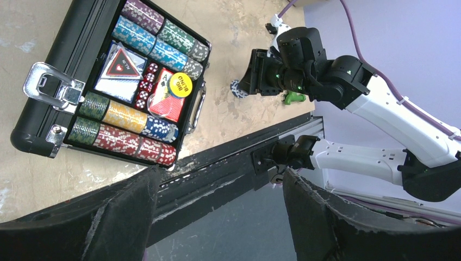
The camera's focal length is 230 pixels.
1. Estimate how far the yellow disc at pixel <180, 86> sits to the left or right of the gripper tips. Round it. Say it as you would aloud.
left: ten centimetres
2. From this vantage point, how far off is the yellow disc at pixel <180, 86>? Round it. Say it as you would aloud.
forty-seven centimetres
